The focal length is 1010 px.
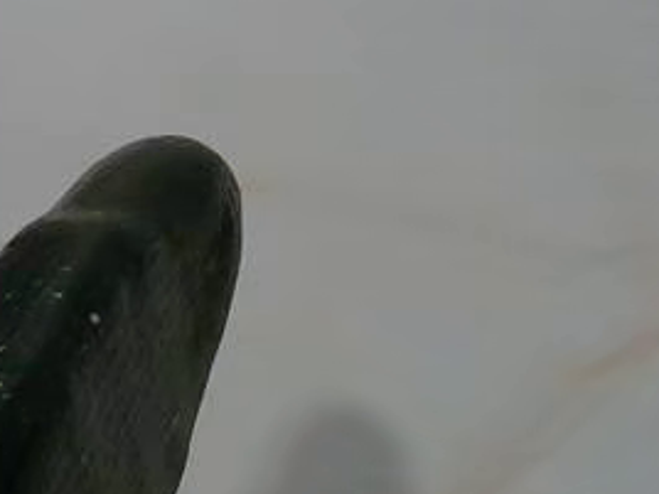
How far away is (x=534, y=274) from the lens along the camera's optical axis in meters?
0.234

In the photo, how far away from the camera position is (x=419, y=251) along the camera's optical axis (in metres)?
0.233

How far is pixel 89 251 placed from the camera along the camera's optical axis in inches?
3.02

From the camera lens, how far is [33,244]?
0.078 m

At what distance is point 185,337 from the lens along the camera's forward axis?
0.298 feet

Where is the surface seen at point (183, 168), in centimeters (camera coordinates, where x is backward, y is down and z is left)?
(-9.6, -0.8, 1.3)

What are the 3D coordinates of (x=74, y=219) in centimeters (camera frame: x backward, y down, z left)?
(-8.1, -0.2, 1.9)

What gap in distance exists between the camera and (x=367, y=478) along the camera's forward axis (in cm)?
18.3

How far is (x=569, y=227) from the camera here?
0.820 feet

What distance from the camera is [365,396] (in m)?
0.198

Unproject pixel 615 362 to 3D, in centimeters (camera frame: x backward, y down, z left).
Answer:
(-21.6, 2.6, -6.3)

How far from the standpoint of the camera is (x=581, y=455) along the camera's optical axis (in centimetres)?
19.5
